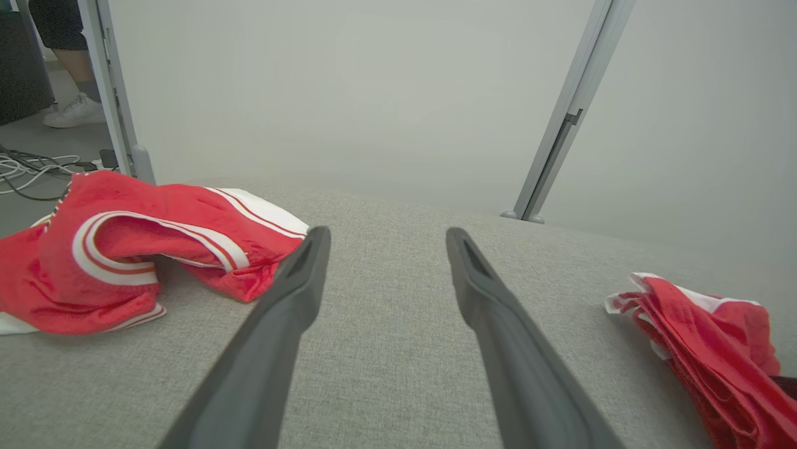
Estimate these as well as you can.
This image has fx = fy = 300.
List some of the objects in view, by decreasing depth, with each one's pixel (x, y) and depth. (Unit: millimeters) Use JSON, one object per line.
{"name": "white sneaker", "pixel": [83, 110], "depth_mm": 1426}
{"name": "red and white jacket", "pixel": [89, 267], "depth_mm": 182}

